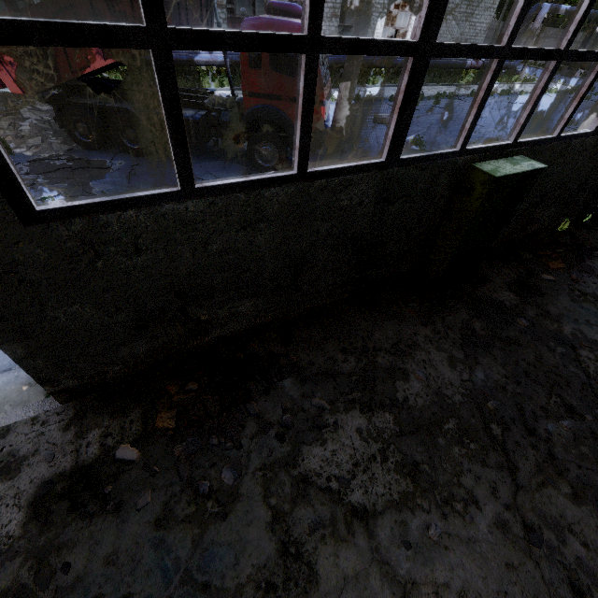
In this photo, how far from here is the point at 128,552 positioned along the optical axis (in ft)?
10.1

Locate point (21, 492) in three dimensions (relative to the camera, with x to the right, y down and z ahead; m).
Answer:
(-3.11, 2.17, 3.35)

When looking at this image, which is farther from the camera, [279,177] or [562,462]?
[562,462]

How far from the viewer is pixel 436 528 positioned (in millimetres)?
3400

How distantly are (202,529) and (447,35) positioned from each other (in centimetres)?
3999

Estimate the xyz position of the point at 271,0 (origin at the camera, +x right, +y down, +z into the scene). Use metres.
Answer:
(-0.71, -7.73, 7.74)

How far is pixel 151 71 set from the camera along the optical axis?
18.0 m

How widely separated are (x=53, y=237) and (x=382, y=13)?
32.7 meters

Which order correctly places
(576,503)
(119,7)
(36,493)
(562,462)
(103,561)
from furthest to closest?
1. (119,7)
2. (562,462)
3. (576,503)
4. (36,493)
5. (103,561)

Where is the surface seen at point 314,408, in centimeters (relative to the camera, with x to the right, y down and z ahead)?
(22, 158, 430)

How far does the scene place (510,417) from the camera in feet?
14.6

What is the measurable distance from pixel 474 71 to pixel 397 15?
9.18 metres

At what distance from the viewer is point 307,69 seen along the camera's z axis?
276 cm

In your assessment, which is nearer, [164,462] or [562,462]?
[164,462]

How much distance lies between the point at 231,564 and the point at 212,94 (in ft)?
39.7

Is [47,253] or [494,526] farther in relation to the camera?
[494,526]

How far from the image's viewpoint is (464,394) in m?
4.65

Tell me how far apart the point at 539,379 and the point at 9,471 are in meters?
7.53

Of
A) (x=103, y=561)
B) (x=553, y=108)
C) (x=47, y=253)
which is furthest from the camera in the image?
(x=553, y=108)

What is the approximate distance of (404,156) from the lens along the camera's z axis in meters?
4.07

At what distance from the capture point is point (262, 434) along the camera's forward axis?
3.99 m

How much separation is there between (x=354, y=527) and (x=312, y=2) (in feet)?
16.8

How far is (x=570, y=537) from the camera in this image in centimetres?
347
